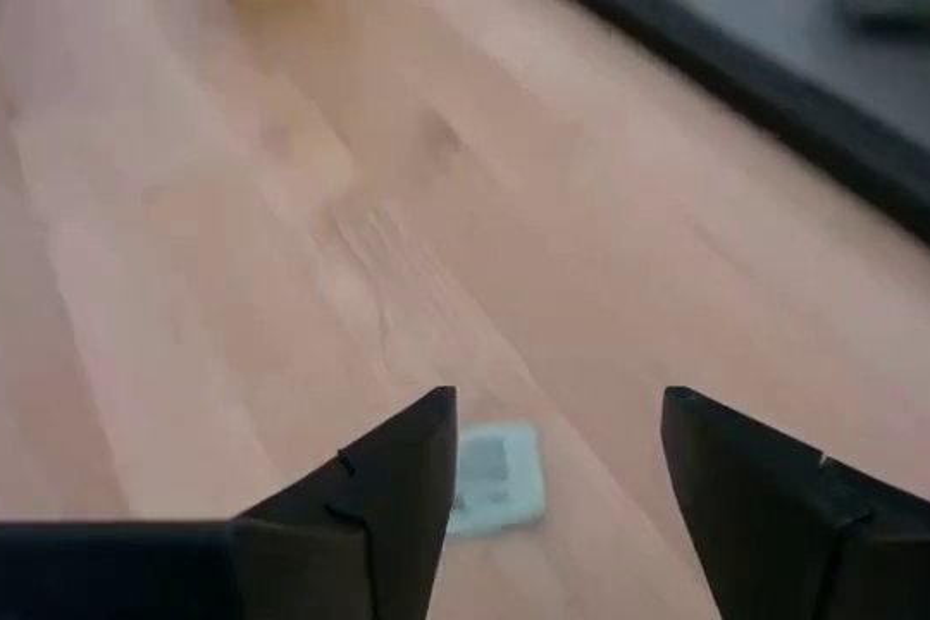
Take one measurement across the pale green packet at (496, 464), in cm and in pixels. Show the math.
True span ≈ 3.3 cm
Opposite edges: (496, 424), (496, 529)
Span in the image = 529 - 424 = 105 px
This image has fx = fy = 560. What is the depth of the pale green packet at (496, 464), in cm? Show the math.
Distance = focal length * true span / span in the image = 560 * 3.3 / 105 = 17.6 cm
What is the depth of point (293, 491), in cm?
6.5
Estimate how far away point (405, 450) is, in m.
0.076
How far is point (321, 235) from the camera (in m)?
0.238
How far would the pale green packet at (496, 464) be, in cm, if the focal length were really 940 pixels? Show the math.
Distance = focal length * true span / span in the image = 940 * 3.3 / 105 = 29.5 cm
